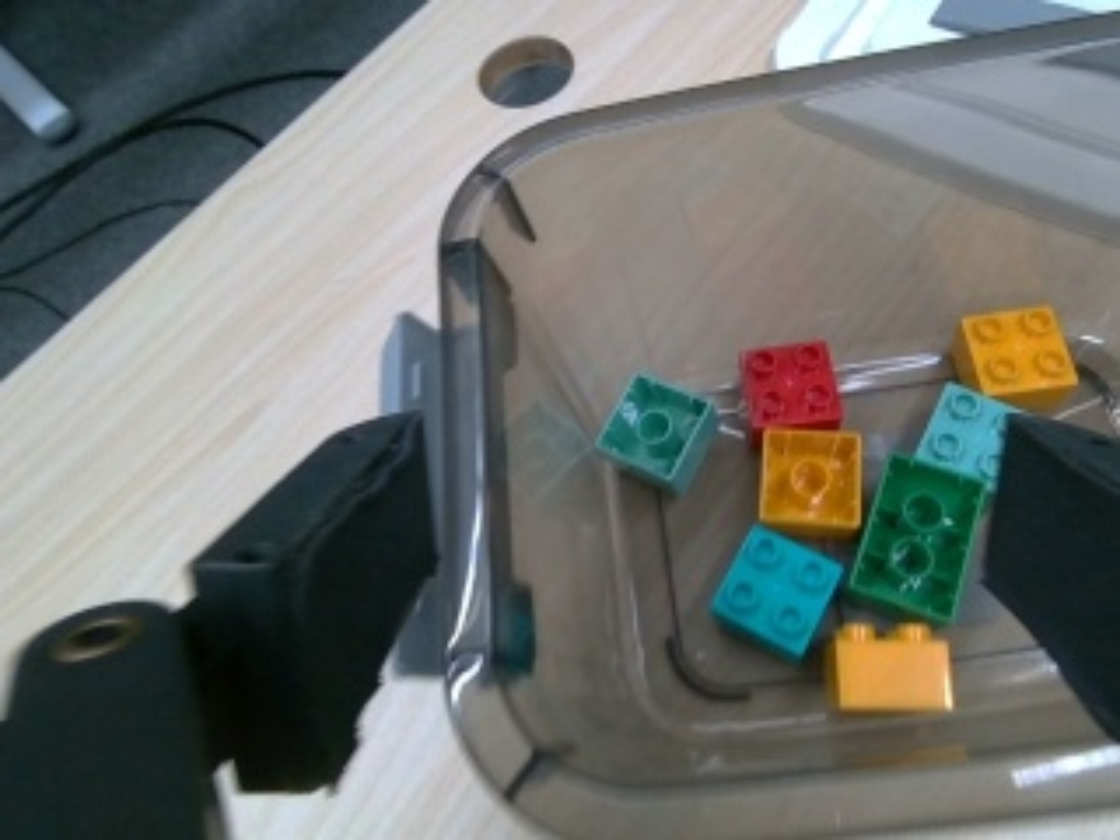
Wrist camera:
Q1. Wider than 1 centimeter? I mean the teal block at column 656, row 432.
A1. Yes

Q2. Give the 3D distance separating the orange block at column 1013, row 358 and the teal block at column 656, row 432. Give it in centimetres. Use a full sentence.
A2. In the real scene, the orange block at column 1013, row 358 and the teal block at column 656, row 432 are separated by 12.6 centimeters, point to point.

Q3. Need depth of the teal block at column 656, row 432 from the camera. Give it in centimetres. Use a full sentence.
A3. Measured from the camera, the teal block at column 656, row 432 is 27.2 centimeters away.

Q4. How much distance separates the camera from the orange block at column 1013, row 358? Give it in centimetres. Use a full sentence.
A4. The range from the camera to the orange block at column 1013, row 358 is 26.0 centimeters.

